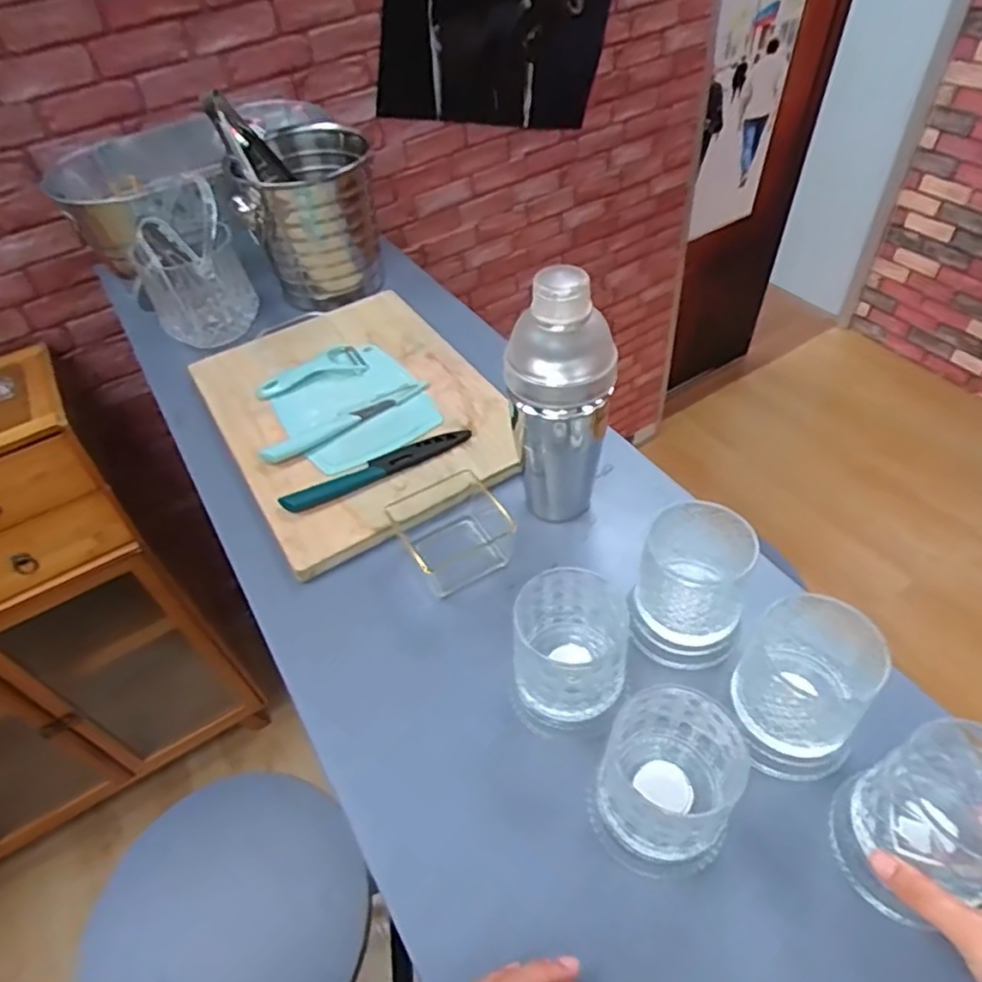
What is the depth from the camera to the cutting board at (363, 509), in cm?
71.9
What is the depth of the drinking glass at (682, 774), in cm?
42.0
